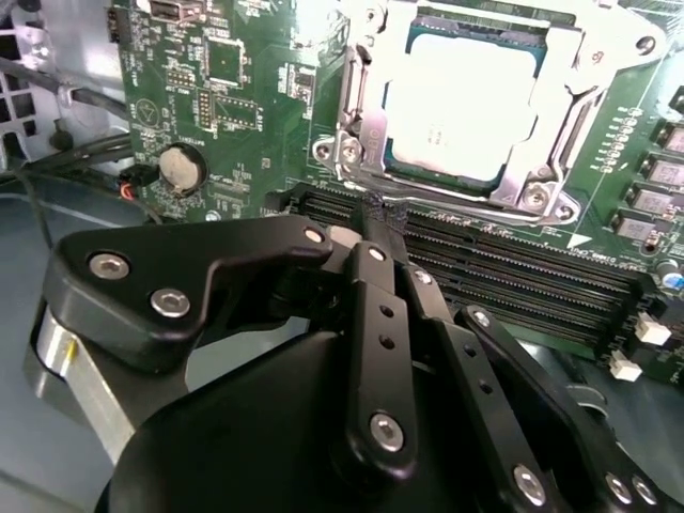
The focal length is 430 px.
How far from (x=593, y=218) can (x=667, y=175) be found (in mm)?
26

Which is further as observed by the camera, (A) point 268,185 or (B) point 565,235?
(A) point 268,185

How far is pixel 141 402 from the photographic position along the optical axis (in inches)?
2.54

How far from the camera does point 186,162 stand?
7.44 inches

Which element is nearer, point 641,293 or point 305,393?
point 305,393

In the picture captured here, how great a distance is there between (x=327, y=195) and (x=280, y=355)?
10.9cm

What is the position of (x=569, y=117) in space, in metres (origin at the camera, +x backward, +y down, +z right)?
(-0.134, -0.044, 0.073)

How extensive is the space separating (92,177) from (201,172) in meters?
0.09

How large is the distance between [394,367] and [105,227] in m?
0.20

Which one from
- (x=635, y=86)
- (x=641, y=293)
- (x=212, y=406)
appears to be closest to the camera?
(x=212, y=406)

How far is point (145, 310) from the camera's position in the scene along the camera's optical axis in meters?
0.07

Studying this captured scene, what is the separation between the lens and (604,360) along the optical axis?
166 mm

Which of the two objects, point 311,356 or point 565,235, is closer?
point 311,356

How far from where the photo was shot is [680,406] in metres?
0.17

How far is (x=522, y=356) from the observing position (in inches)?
4.27

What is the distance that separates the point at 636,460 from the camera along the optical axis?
5.78 inches

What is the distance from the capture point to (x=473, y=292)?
0.18 meters

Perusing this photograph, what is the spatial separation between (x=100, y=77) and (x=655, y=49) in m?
0.23

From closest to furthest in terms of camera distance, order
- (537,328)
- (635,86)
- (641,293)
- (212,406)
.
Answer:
(212,406) < (635,86) < (641,293) < (537,328)

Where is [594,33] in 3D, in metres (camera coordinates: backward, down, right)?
(-0.122, -0.064, 0.074)

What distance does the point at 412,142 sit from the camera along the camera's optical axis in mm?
151

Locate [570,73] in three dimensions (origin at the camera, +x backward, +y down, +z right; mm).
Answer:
(-128, -55, 70)

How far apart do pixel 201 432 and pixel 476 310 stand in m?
0.09
